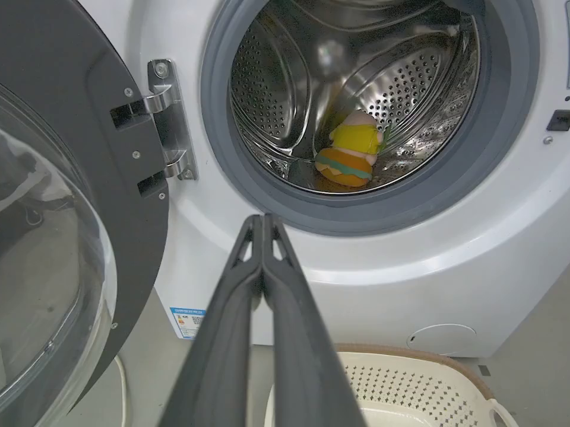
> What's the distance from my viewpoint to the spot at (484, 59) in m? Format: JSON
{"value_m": 0.329}
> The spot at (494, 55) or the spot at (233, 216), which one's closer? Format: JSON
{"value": "spot at (494, 55)"}
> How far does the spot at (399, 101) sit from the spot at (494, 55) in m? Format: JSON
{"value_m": 0.373}
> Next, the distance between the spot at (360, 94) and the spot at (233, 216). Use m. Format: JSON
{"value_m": 0.455}
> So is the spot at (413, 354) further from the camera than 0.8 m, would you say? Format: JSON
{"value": false}
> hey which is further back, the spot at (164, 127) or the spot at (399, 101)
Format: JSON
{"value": "spot at (399, 101)"}
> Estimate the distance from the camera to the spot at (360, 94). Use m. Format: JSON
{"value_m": 0.685}
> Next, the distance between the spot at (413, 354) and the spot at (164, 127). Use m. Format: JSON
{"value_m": 0.482}
